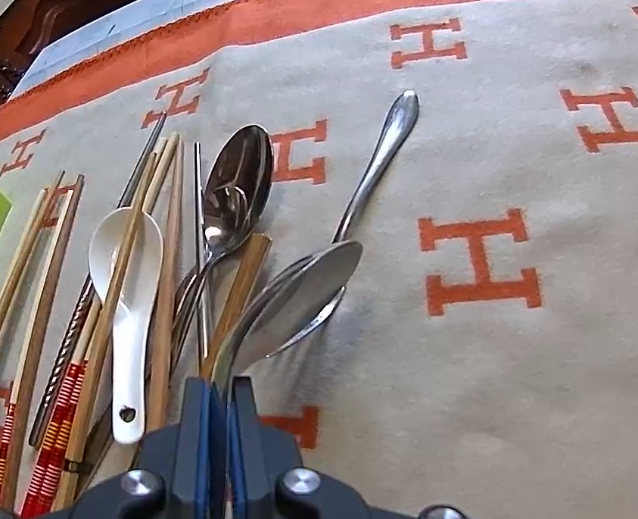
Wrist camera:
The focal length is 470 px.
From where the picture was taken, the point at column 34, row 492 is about 6.6 inches away.
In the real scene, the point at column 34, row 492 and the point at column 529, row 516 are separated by 8.2 inches, point to point.
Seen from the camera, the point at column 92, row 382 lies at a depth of 7.2 inches.
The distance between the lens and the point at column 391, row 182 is 8.2 inches.
